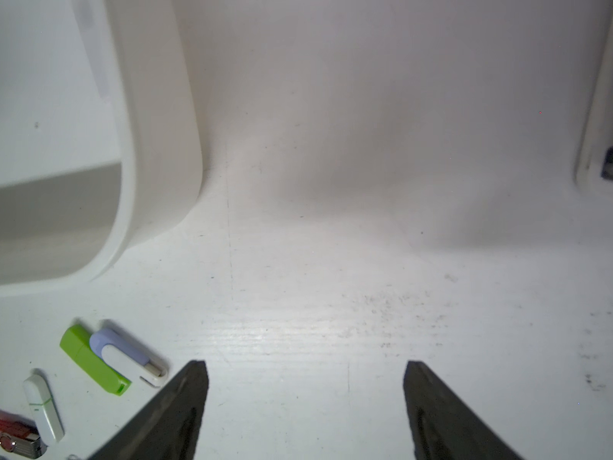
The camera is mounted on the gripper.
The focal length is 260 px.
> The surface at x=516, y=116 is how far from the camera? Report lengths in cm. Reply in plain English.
The surface at x=516, y=116 is at a depth of 12.4 cm.
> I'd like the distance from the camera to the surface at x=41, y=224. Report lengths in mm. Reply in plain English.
The camera sees the surface at x=41, y=224 at a depth of 173 mm.
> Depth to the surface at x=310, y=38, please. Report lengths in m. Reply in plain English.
The surface at x=310, y=38 is at a depth of 0.129 m.
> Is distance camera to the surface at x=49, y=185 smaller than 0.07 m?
No
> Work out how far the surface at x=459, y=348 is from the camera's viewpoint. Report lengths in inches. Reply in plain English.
The camera sees the surface at x=459, y=348 at a depth of 5.8 in.
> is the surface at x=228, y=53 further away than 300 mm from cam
No
